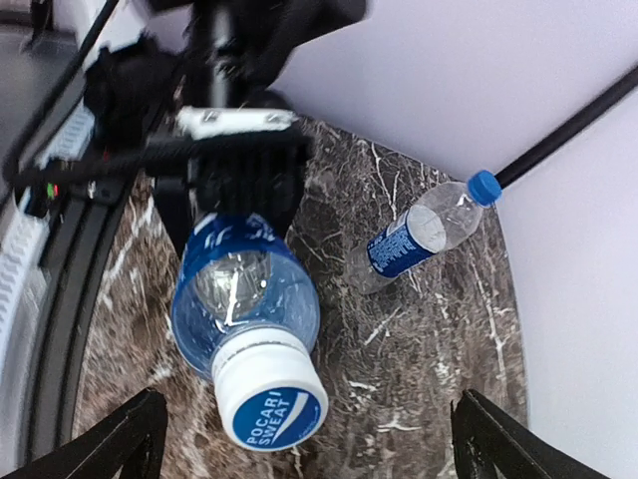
Is it an upward or downward move in the gripper's image to point at the blue cap at [483, 187]?
Up.
Forward gap along the approach axis between gripper tips and the bottle at [444, 217]?
222 millimetres.
How far above or below the gripper's pointing line is the white cap at [271, 396] in the wrist camera image?
Up: 19 millimetres.
